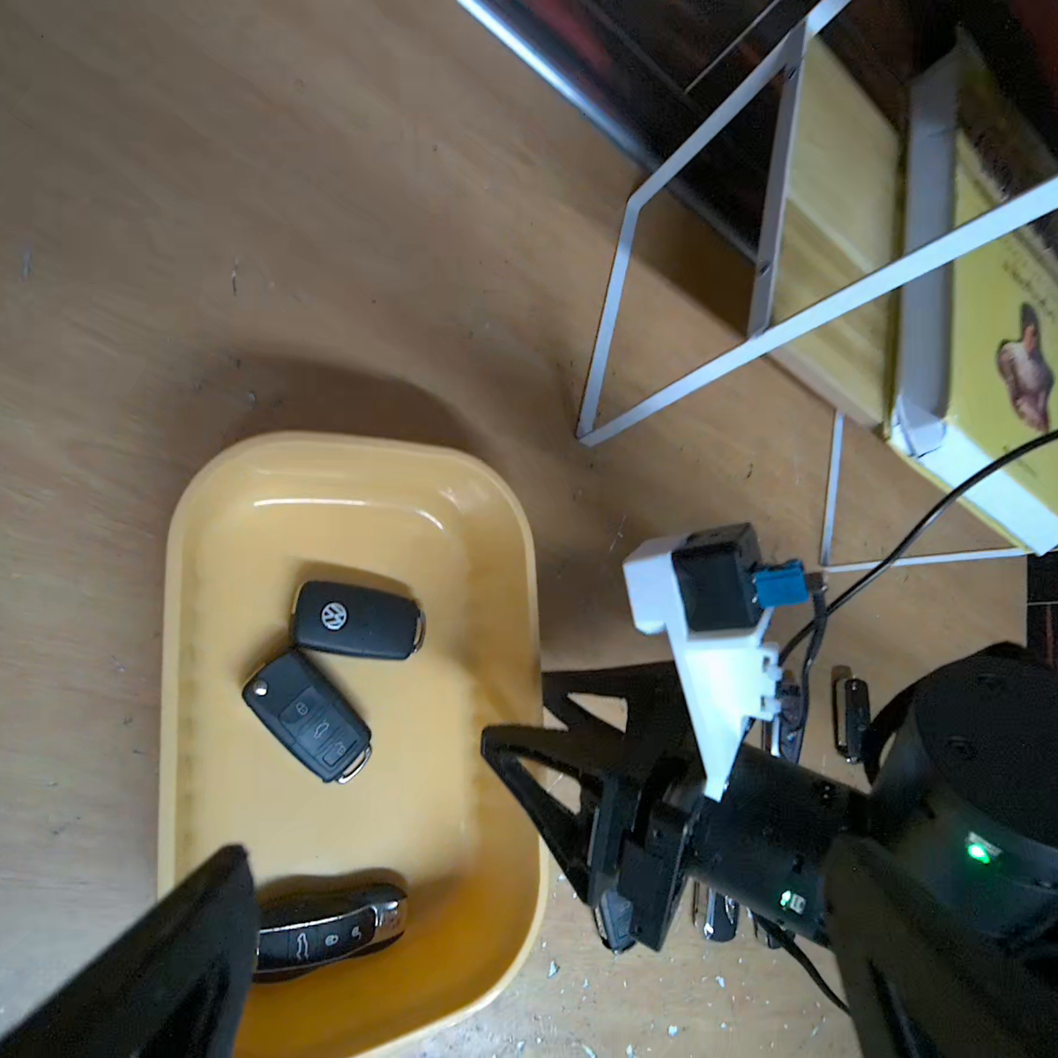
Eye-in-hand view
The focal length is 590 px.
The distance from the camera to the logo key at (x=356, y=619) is 0.310 m.
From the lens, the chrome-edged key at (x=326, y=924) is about 0.283 m away.
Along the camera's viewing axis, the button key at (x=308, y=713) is 0.294 m out.
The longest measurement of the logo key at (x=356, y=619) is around 0.067 m.
